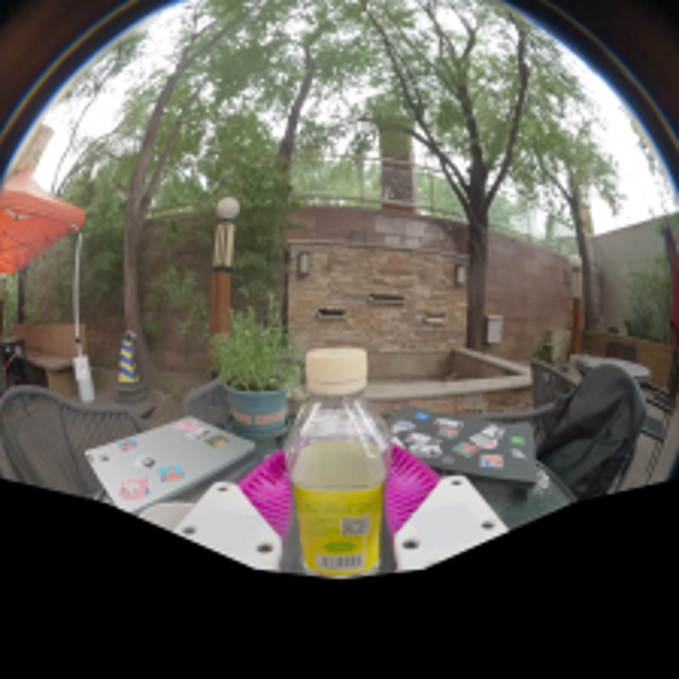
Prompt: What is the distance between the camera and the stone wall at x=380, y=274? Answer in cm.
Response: About 294 cm

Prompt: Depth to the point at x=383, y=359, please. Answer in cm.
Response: About 310 cm

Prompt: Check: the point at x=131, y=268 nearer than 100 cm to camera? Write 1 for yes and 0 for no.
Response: 0

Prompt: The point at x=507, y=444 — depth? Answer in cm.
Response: About 44 cm

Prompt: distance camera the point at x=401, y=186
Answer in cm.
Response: About 280 cm

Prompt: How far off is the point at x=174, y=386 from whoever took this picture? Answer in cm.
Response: About 244 cm

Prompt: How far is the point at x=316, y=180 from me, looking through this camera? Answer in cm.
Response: About 264 cm

